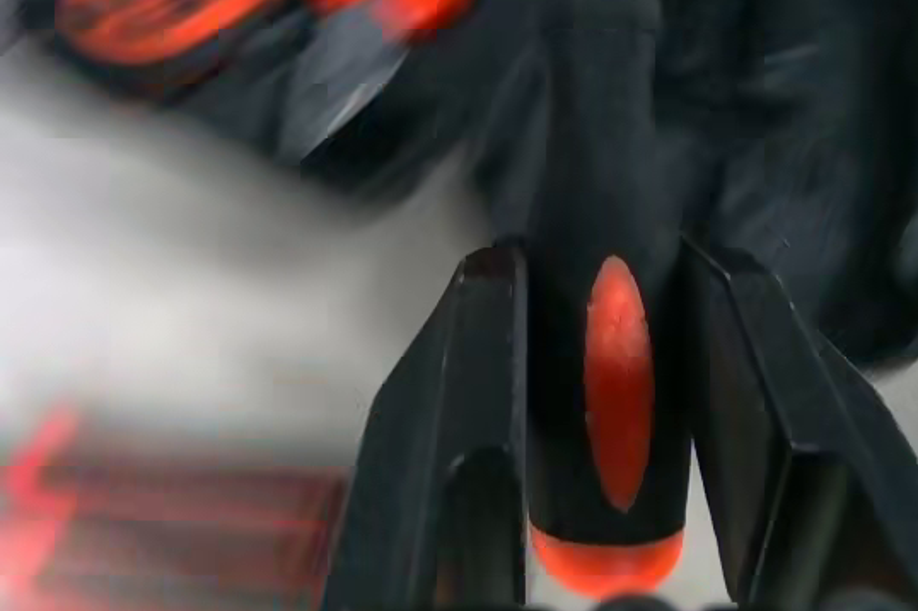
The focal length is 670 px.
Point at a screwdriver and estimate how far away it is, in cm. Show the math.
Position in the image: (601, 308)
Edge pixels: (536, 205), (671, 204)
Size in the image = √((671 - 536)² + (205 - 204)²) = 135 px
True size ≈ 1.7 cm
Depth = focal length · true size / size in the image = 670 · 1.7 / 135 = 8.4 cm
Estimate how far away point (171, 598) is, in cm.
15.3
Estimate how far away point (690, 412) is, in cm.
8.0
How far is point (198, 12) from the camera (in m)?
0.182
